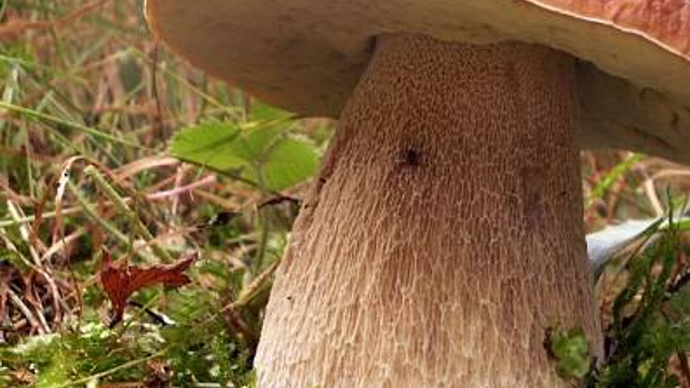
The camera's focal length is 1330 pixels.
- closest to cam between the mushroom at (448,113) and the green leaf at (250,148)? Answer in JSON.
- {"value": "mushroom"}
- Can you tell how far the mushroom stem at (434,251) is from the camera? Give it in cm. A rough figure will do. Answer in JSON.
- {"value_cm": 32}
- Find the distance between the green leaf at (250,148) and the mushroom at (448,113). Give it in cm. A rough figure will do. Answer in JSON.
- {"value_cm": 8}
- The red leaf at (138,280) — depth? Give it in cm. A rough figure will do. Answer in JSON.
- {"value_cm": 34}
